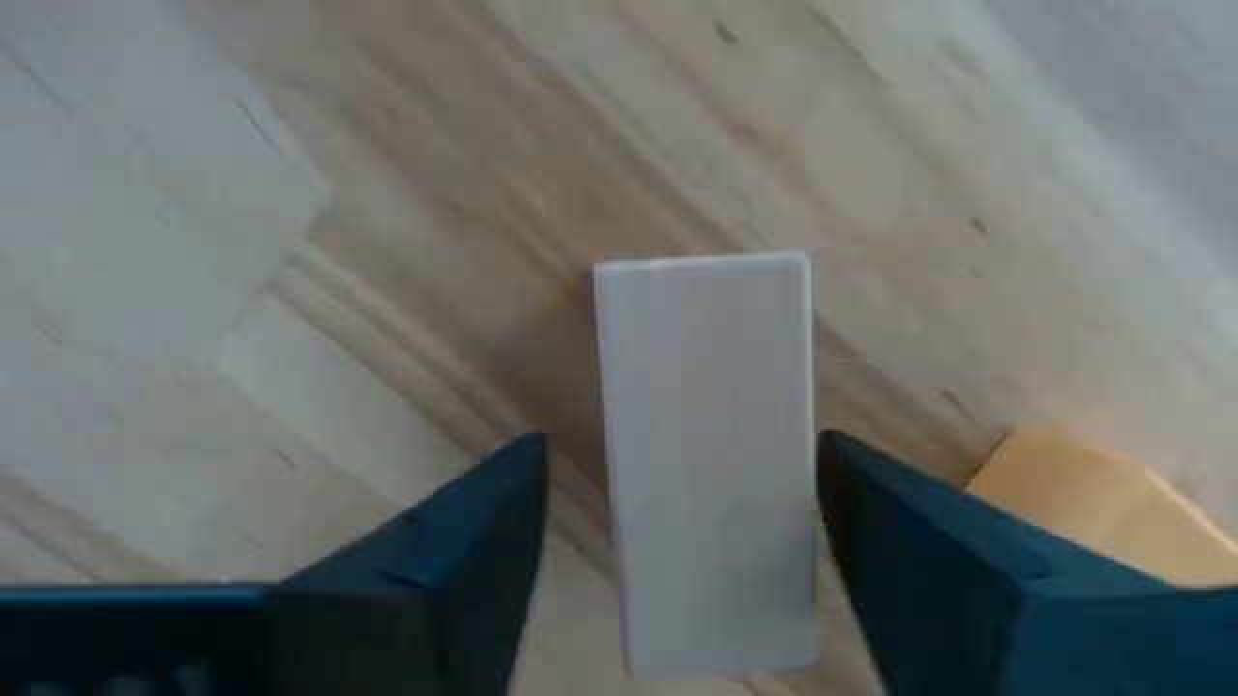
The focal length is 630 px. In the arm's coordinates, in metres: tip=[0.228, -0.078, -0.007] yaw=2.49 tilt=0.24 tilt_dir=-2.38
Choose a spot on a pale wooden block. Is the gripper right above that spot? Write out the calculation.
Pale wooden block: at (701, 387)
Spot straight below the gripper: (691, 457)
Error right in the picture ≈ -0.001 m
Error up in the picture ≈ 0.017 m
Picture right, in the arm's axes = (cos(yaw), sin(yaw)) = (cos(2.49), sin(2.49)) = (-0.795, 0.606)
Picture up, in the arm's axes = (-sin(yaw), cos(yaw)) = (-0.606, -0.795)
Move = error right * picture right + error up * picture up = -0.001 * (-0.795, 0.606) + 0.017 * (-0.606, -0.795) = (-0.010, -0.014) m
Target = tip + move = (0.228, -0.078) + (-0.010, -0.014) = (0.218, -0.092) m
Distance to move = sqrt((-0.010)^2 + (-0.014)^2) = 0.017 m
Lined up (within 0.02 m)? 0.017 < 0.02, so yes
